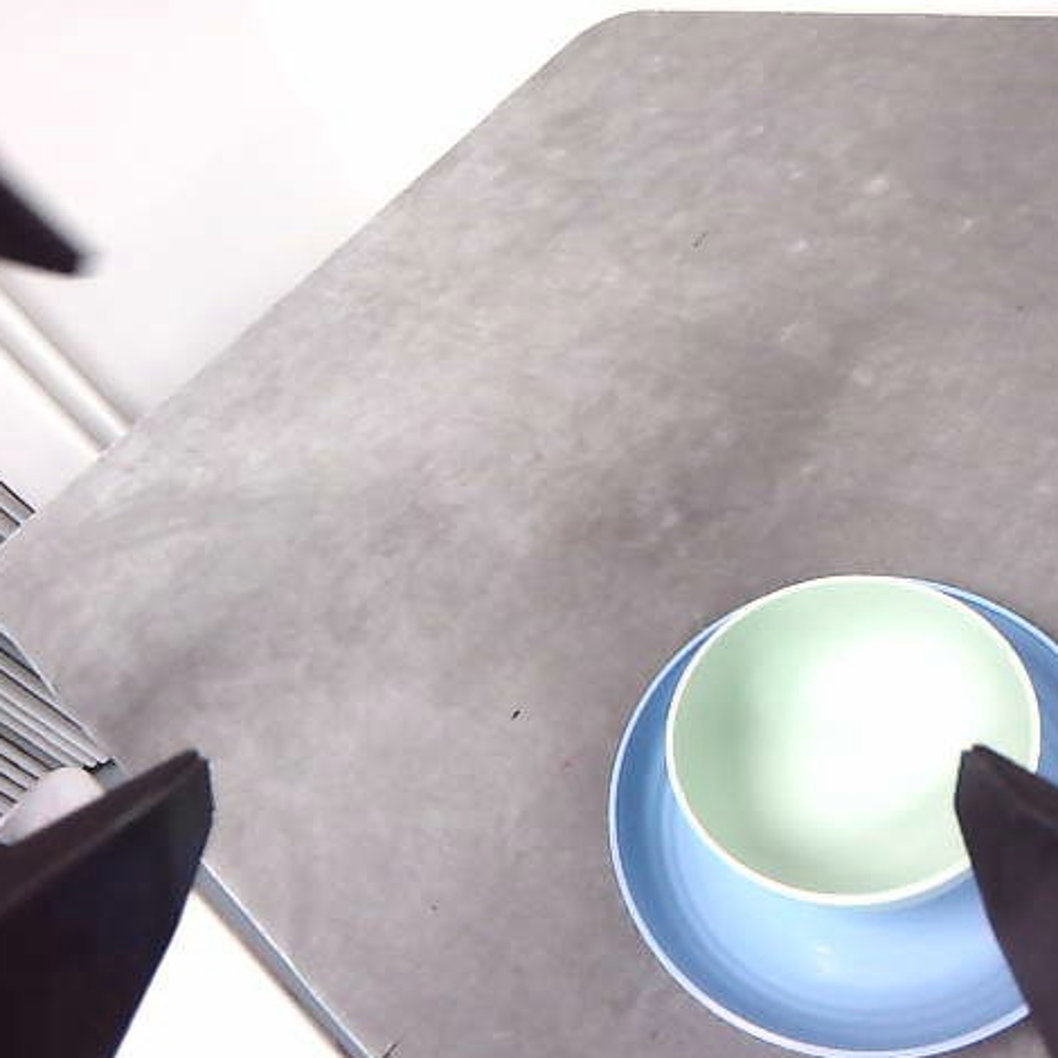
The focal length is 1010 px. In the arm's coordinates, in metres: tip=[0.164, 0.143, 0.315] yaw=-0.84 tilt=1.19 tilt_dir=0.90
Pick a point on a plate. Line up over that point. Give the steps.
Plate: at (836, 991)
Going straight down, the gripper lands: below the image
Error right in the image ≈ -0.018 m
Error up in the image ≈ 0.079 m
Image right, in the arm's axes = (cos(yaw), sin(yaw)) = (cos(-0.84), sin(-0.84)) = (0.667, -0.745)
Image up, in the arm's axes = (-sin(yaw), cos(yaw)) = (0.745, 0.667)
Move = error right × image right + error up × image up = -0.018 × (0.667, -0.745) + 0.079 × (0.745, 0.667) = (0.047, 0.066) m
New position = tip + move = (0.164, 0.143) + (0.047, 0.066) = (0.211, 0.209) m
Distance to move = √(0.047² + 0.066²) = 0.081 m
Lined up before moving (within 0.02 m)? 0.081 ≥ 0.02, so no
